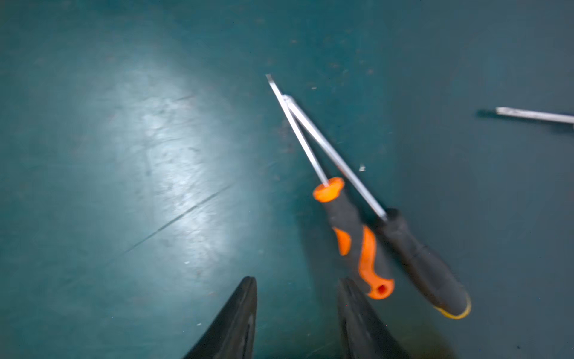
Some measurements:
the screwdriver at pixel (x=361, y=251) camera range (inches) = 5
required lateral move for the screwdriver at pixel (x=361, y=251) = right
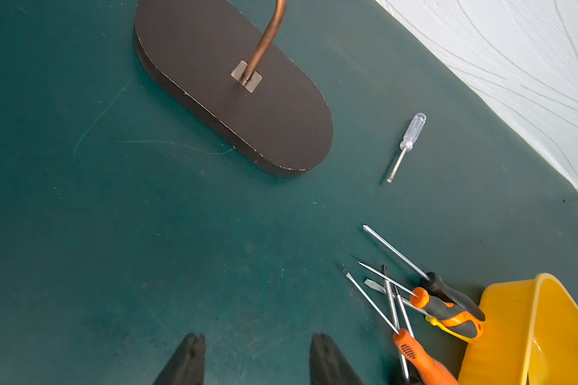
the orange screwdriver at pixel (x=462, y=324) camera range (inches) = 11
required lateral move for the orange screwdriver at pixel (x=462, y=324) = right
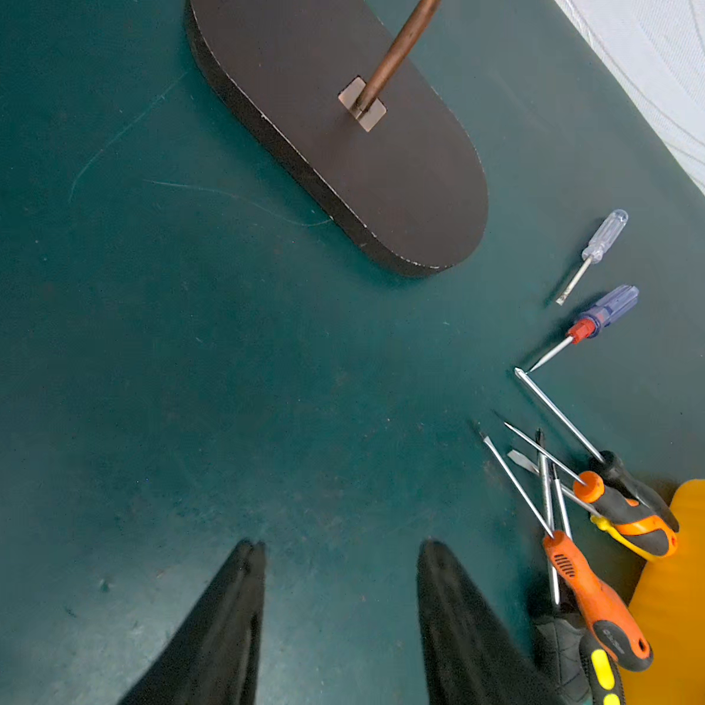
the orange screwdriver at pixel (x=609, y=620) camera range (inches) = 9
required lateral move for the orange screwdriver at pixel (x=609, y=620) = right
